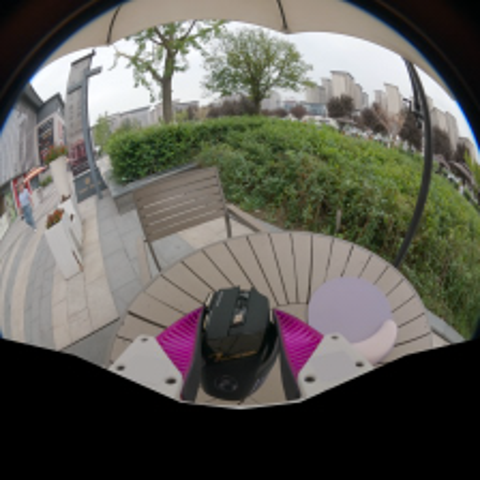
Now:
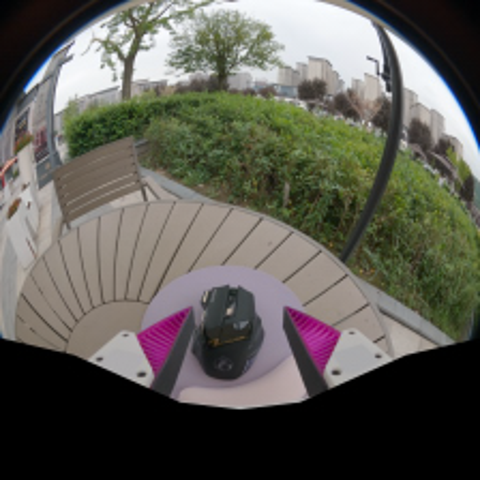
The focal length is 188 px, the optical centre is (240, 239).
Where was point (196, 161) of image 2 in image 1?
[251, 187]
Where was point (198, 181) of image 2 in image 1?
[254, 206]
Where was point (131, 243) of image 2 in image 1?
[271, 265]
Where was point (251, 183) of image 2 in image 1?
[308, 210]
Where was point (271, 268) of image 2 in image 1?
[365, 279]
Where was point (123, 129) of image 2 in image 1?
[172, 152]
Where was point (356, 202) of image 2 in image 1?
[397, 225]
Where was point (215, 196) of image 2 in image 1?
[273, 221]
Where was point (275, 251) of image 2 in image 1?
[364, 268]
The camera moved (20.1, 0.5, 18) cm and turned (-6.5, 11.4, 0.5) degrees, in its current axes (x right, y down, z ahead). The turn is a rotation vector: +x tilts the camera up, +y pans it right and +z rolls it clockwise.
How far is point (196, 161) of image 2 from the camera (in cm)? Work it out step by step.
Same point in image 1: (251, 187)
Lens distortion: too large to triangulate
Depth ~ 205.4 cm
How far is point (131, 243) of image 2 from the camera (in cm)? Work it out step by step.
Same point in image 1: (271, 265)
Lens distortion: too large to triangulate
Depth ~ 32.9 cm
